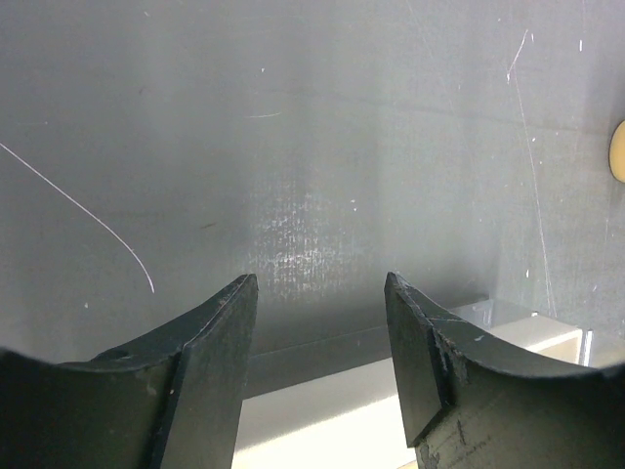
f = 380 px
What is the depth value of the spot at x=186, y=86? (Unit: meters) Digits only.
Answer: 0.168
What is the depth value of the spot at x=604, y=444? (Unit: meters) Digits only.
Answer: 0.039
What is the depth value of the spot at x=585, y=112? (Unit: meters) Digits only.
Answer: 0.316
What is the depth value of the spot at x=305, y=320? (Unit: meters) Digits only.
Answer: 0.215
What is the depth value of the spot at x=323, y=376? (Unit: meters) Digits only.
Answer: 0.225
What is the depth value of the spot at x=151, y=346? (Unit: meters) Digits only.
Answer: 0.081
